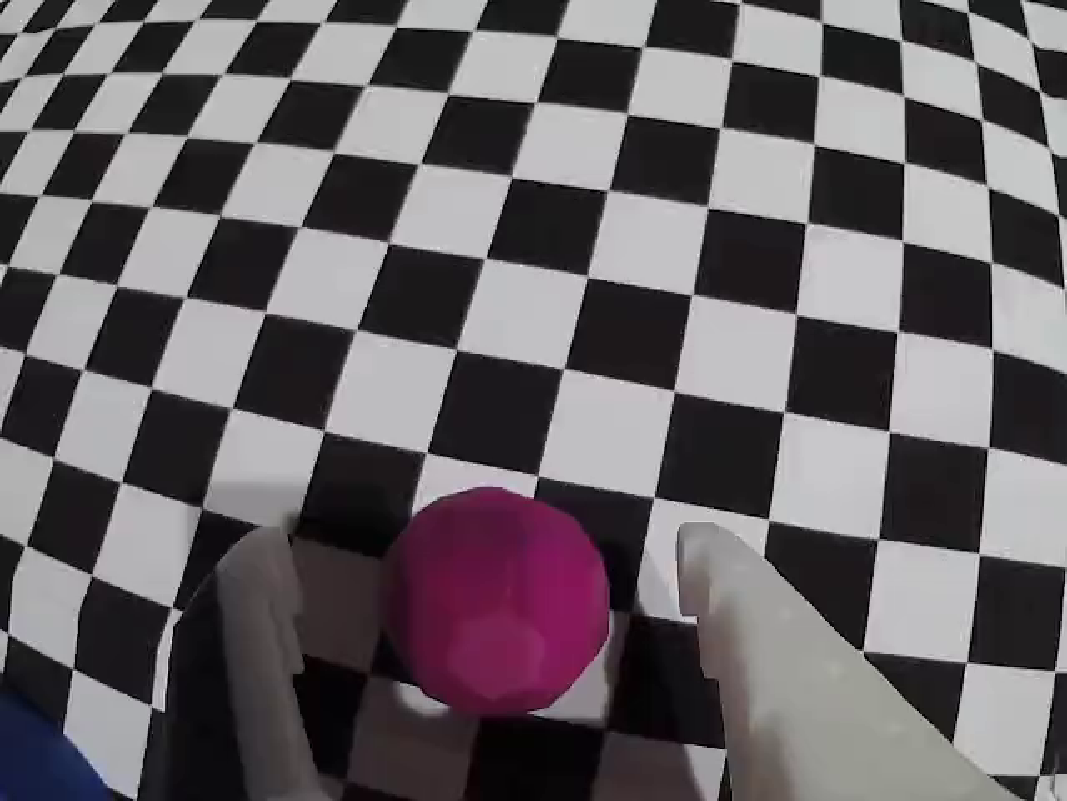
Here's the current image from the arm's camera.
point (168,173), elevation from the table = 0 centimetres
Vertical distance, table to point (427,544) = 3 centimetres
